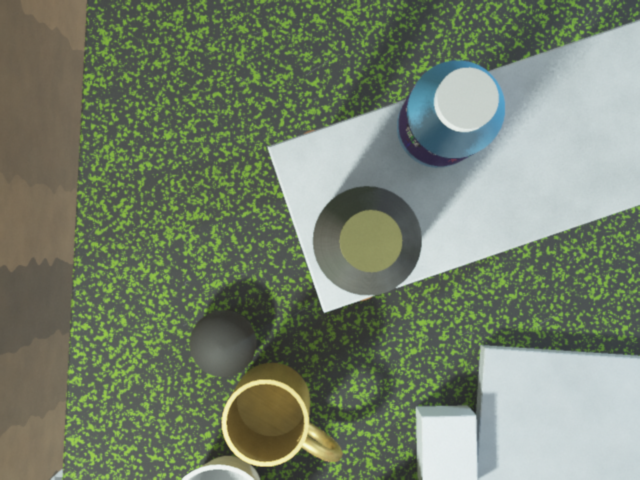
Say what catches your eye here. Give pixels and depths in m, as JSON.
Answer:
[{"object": "mug", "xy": [273, 418], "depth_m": 0.936}]

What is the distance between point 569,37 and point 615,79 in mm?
297

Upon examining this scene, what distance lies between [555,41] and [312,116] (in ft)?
0.731

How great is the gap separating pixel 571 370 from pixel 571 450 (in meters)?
0.068

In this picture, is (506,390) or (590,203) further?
(506,390)

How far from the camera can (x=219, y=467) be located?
84.4 cm

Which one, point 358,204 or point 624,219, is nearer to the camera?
point 358,204

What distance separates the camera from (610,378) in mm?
915

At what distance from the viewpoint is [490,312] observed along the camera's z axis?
0.940 meters

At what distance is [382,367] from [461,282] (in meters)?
0.102

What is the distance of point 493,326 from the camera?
0.940 meters

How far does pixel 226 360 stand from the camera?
88.6cm

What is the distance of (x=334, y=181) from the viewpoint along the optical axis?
0.656 metres

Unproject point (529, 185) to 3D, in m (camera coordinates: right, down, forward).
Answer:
(0.128, -0.033, 0.656)

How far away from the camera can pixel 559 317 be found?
3.084 feet

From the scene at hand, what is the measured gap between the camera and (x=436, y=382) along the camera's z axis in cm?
94.0

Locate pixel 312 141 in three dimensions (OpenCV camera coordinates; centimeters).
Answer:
(-0.5, -6.0, 65.6)

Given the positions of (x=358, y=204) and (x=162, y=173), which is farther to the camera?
(x=162, y=173)
